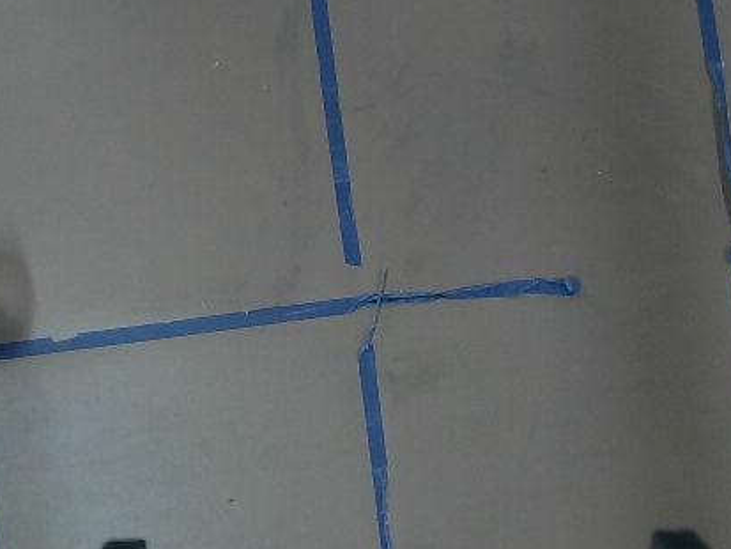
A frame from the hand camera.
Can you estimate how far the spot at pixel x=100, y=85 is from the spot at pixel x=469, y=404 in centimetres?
around 30.0 centimeters

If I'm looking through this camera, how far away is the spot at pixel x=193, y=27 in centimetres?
around 49.9 centimeters

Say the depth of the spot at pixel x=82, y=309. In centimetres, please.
around 49.9 centimeters

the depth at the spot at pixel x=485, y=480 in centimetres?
around 51.0 centimeters

